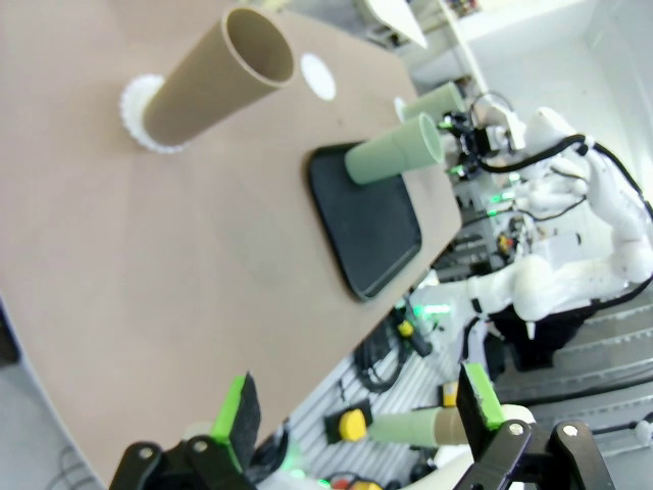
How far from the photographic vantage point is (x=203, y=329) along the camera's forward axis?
401mm

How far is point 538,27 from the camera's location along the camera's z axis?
268.5 cm

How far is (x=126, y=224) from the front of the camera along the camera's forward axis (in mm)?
341

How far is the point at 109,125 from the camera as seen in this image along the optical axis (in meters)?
0.34

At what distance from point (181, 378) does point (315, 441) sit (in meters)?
0.42

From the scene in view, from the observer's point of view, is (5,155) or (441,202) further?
(441,202)

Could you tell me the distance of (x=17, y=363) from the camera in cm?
25.7

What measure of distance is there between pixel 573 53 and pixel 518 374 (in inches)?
135.31

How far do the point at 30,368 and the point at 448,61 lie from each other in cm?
419.4

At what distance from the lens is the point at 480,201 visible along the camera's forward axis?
2503 mm

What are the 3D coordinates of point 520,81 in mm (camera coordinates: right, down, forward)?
(2221, -1893, 3362)

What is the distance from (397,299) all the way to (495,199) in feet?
7.04

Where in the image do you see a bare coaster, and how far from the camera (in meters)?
(318,76), 0.660 meters

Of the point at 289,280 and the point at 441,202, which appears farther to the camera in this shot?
the point at 441,202

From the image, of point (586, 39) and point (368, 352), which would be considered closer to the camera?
point (368, 352)

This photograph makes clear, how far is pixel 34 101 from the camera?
25.9 centimetres

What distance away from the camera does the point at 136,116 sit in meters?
0.35

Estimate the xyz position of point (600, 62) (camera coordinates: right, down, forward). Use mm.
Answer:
(2992, -2024, 2741)
